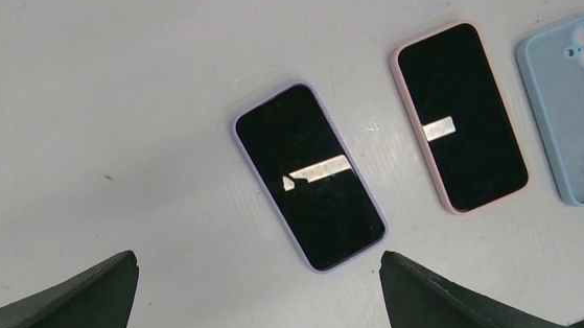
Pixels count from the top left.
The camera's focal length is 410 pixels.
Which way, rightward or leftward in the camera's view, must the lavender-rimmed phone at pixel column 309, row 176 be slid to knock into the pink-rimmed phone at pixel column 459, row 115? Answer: rightward
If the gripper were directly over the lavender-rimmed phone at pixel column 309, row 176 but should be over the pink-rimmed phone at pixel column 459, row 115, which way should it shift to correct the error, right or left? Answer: right
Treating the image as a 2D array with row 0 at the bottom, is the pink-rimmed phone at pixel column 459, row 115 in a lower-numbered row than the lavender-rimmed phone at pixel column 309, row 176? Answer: no
